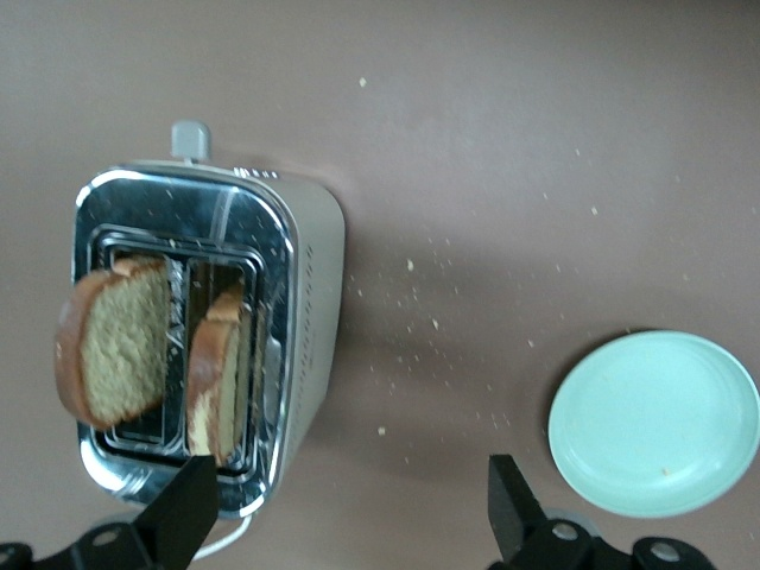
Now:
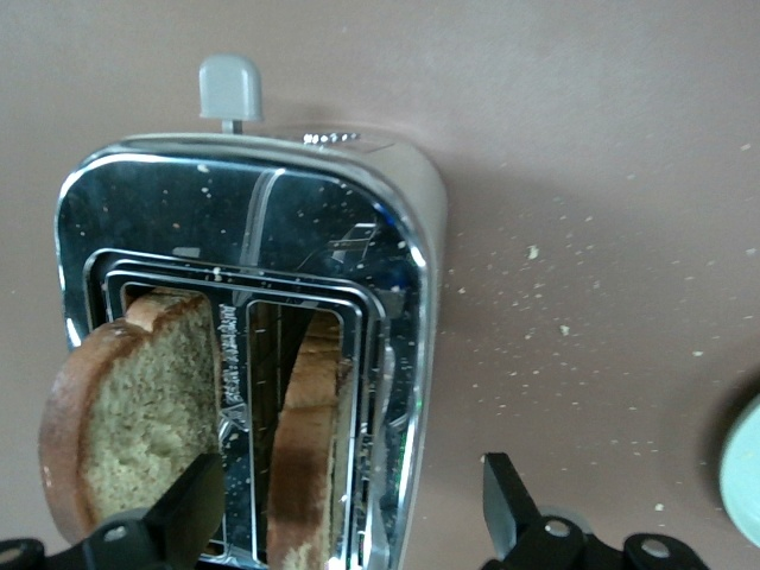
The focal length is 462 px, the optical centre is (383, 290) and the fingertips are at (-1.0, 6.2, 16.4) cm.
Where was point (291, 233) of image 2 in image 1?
[217, 219]
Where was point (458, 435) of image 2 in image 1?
[360, 411]
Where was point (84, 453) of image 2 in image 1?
[83, 335]
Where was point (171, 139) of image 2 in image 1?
[151, 165]
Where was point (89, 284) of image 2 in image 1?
[92, 247]
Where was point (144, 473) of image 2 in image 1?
[114, 366]
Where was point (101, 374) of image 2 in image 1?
[96, 292]
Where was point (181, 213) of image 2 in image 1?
[154, 206]
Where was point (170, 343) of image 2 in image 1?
[139, 287]
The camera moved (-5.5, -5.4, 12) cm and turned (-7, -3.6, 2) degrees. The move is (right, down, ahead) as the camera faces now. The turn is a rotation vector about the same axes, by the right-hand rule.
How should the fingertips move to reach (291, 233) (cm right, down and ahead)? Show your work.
Same point in image 1: (217, 219)
Lens distortion: small
Without the rotation = (217, 219) rotated by (7, 3.6, -2) degrees = (242, 167)
Disparity in y = 167 - 233 = -66 px
Pixels from centre = 167 - 290 = -123 px
Depth = (focal length · move down - pixels from centre · move ahead) / disparity = (462 · (-5.4) - (-123) · 12) / (-66) = (-2494.8 - (-1476)) / (-66) = -1018.8 / (-66) = 15.4 cm
Right of the camera = (x - centre x) · depth / focal length = (291 - 383) · 15.4 / 462 = -3.1 cm
Down from the camera = (y - centre y) · depth / focal length = (233 - 290) · 15.4 / 462 = -1.9 cm
Offset = (right, down, depth) - fingertips = (-3.1, -1.9, 15.4) - (-1.0, 6.2, 16.4) = (-2.1, -8.1, -1.0) cm
Between the fingers? no
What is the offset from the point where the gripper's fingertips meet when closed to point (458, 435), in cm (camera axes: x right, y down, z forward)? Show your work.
Same point in image 1: (360, 411)
Lens distortion: small
Without the rotation = (360, 411) rotated by (7, 3.6, -2) degrees = (392, 352)
Disparity in y = 352 - 435 = -83 px
Pixels from centre = 352 - 290 = 62 px
Depth = (focal length · move down - pixels from centre · move ahead) / disparity = (462 · (-5.4) - 62 · 12) / (-83) = (-2494.8 - 744) / (-83) = -3238.8 / (-83) = 39.0 cm
Right of the camera = (x - centre x) · depth / focal length = (458 - 383) · 39.0 / 462 = 6.3 cm
Down from the camera = (y - centre y) · depth / focal length = (435 - 290) · 39.0 / 462 = 12.2 cm
Offset = (right, down, depth) - fingertips = (6.3, 12.2, 39.0) - (-1.0, 6.2, 16.4) = (7.3, 6.0, 22.6) cm
Between the fingers? no
